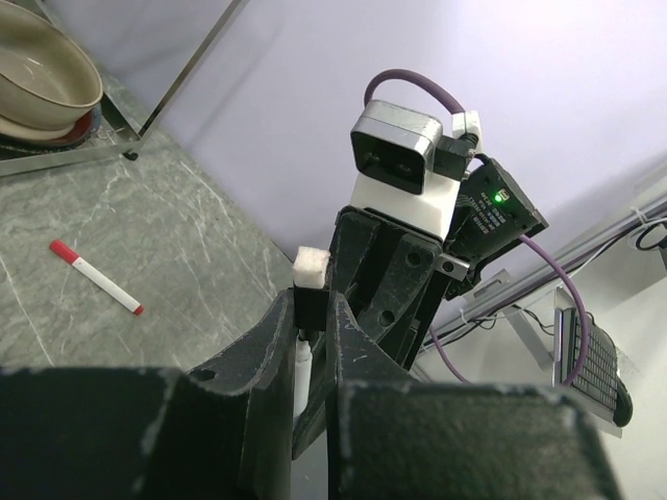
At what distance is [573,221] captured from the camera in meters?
0.750

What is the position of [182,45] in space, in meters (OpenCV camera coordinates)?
(-0.279, -0.387, 0.755)

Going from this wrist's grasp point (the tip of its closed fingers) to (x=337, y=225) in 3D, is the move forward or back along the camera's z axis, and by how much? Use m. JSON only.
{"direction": "forward", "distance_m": 0.076}

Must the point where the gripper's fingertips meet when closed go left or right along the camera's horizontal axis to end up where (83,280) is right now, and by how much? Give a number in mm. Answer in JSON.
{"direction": "left", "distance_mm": 277}

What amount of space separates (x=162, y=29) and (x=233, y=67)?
151 mm

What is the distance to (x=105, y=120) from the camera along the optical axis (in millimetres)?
624

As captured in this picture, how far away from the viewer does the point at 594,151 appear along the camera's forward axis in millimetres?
698

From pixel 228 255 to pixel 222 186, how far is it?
0.729 ft

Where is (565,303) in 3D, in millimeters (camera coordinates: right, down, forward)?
(382, 83, 662)

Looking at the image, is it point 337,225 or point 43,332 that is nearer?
point 337,225

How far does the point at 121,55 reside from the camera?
78.5 cm

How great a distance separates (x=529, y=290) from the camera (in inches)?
30.55

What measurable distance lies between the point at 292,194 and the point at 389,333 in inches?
25.11

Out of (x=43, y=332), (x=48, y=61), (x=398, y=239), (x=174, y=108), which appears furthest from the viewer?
(x=174, y=108)

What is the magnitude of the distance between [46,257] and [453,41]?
2.192 ft

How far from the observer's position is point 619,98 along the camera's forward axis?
0.660 metres

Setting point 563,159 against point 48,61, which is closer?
point 48,61

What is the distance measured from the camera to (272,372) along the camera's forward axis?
0.081 meters

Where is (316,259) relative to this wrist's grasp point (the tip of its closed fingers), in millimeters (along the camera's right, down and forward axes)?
(1, -15, -16)

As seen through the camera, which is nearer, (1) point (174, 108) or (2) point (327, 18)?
(2) point (327, 18)

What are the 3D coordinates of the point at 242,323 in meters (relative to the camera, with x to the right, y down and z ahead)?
(-0.136, 0.107, 0.617)

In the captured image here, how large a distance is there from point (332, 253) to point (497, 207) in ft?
0.385

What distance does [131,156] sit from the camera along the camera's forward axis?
64.7cm

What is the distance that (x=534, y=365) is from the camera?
0.991 metres

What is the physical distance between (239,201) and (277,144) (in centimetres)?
15.1

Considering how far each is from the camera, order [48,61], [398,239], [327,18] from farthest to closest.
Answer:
[327,18] > [48,61] > [398,239]

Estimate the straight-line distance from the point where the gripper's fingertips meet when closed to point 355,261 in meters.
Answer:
0.072
